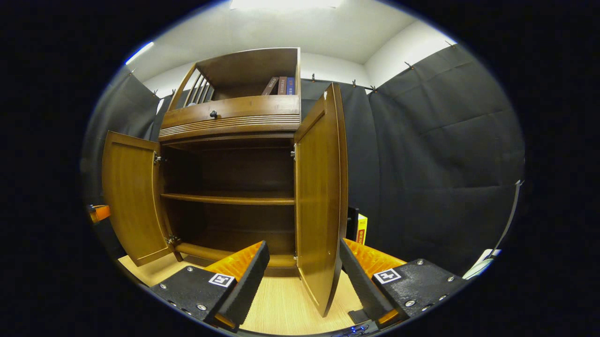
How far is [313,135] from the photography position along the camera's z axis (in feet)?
0.89

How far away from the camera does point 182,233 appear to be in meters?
0.54

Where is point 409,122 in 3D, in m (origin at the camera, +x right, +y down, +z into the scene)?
(0.782, -0.402, 0.821)

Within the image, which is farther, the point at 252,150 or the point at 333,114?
the point at 252,150

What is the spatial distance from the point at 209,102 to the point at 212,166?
0.46 metres

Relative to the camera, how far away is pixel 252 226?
0.81 m

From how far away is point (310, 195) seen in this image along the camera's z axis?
30.0cm

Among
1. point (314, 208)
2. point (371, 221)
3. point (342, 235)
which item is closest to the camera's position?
point (342, 235)

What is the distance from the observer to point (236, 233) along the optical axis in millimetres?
759

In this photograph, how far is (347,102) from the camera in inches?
45.74

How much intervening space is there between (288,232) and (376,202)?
740 mm

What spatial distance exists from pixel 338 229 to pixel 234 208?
31.37 inches

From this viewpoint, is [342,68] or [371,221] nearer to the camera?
[371,221]

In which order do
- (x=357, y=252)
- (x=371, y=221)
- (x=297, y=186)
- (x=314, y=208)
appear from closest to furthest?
(x=357, y=252) < (x=314, y=208) < (x=297, y=186) < (x=371, y=221)

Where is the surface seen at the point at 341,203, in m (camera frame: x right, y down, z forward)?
(0.046, 0.040, 0.161)

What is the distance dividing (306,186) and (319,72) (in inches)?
84.61

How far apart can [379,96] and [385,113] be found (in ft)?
0.82

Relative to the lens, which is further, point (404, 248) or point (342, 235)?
point (404, 248)

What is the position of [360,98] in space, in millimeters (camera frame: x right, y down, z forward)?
(564, -788, 1180)

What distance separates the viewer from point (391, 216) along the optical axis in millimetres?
953

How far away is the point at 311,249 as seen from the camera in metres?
0.28

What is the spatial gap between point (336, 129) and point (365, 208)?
1088 mm

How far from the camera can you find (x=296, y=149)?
445 millimetres
